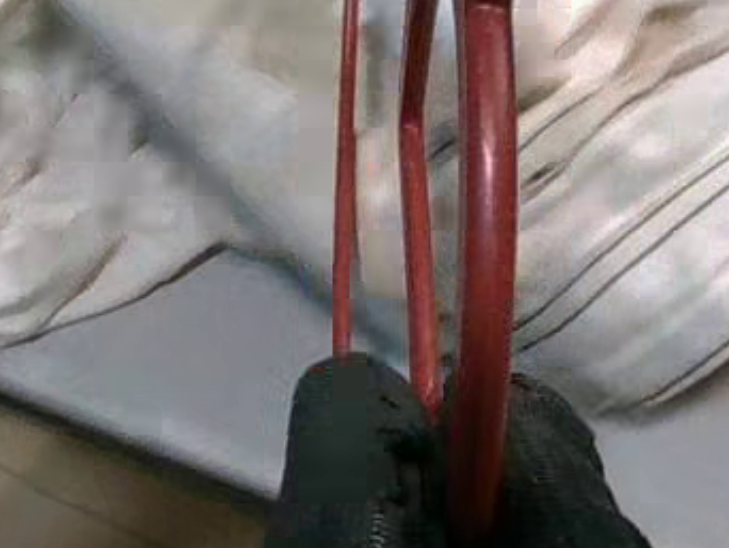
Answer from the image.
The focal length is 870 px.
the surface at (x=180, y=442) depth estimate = 22.2 cm
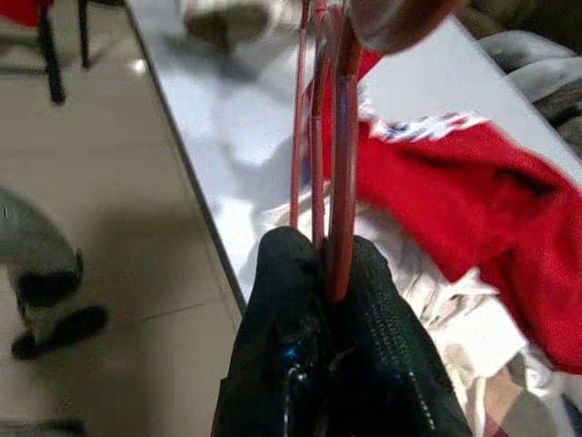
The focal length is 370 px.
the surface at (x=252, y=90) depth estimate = 40.0 cm
